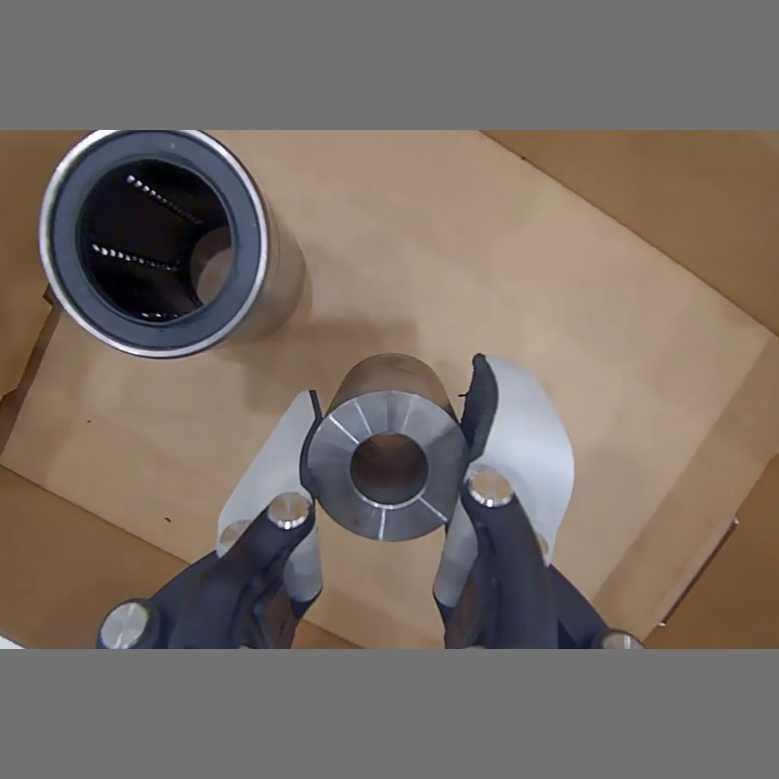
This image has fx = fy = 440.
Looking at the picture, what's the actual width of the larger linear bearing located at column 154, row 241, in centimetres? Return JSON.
{"estimate_cm": 5.1}
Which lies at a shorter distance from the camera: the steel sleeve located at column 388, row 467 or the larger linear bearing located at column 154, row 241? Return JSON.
{"estimate": "steel sleeve"}
